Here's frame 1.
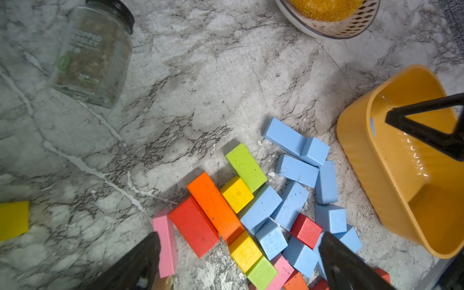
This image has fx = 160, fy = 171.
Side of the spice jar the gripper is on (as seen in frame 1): right
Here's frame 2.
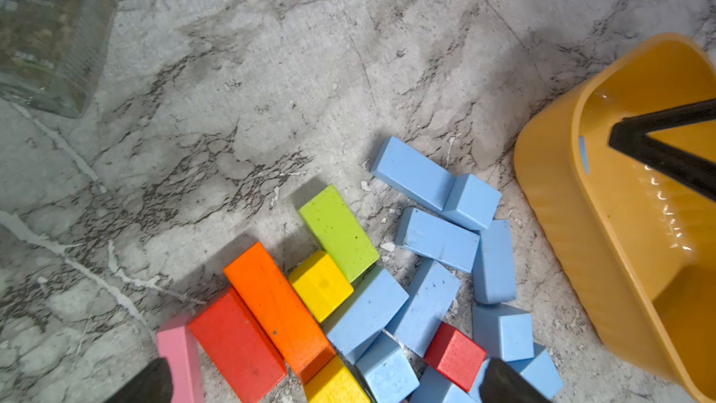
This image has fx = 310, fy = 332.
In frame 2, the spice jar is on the left.
